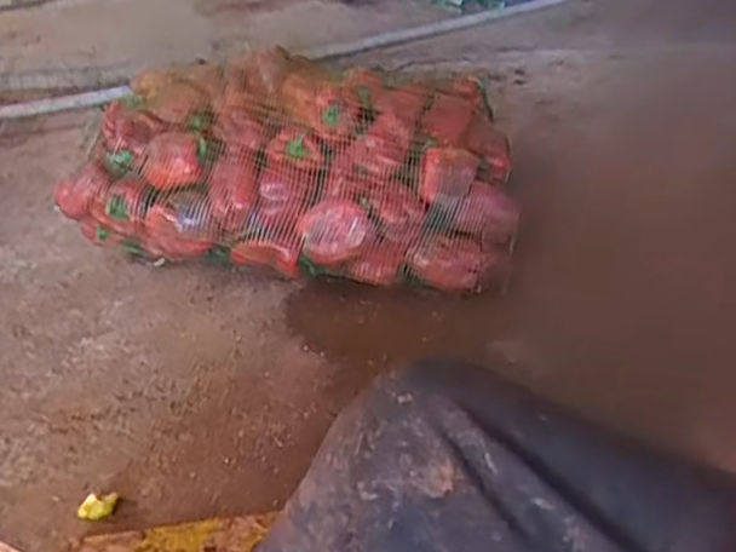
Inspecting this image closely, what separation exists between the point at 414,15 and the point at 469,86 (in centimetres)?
122.3

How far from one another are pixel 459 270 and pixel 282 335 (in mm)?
316

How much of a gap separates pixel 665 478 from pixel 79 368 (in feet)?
3.077

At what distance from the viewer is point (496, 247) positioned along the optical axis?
4.100 ft

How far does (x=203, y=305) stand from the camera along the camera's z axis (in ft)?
4.181

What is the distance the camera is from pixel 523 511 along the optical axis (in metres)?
0.391

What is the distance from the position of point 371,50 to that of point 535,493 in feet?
6.701

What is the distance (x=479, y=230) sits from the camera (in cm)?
132.1

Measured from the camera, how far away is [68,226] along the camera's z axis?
142.0 cm

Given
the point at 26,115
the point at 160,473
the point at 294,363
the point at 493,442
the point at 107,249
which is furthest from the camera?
the point at 26,115

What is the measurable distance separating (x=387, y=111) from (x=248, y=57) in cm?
33.7

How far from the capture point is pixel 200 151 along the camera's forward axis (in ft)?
4.218

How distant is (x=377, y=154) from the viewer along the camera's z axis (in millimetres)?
1262

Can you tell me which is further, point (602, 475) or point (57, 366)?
point (57, 366)

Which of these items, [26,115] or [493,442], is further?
[26,115]

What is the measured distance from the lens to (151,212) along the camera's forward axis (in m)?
1.242

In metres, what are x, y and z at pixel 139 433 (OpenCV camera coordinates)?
(-0.321, 0.223, 1.046)

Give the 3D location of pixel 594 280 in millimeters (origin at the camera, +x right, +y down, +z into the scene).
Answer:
(404, 8, 1320)

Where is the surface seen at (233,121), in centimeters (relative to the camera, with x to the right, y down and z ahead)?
(-24.3, -27.8, 133.8)

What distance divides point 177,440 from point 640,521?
0.766 meters

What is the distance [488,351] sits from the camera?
1.252 m

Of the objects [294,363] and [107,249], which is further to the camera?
[107,249]

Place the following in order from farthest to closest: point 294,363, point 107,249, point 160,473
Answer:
point 107,249 > point 294,363 > point 160,473
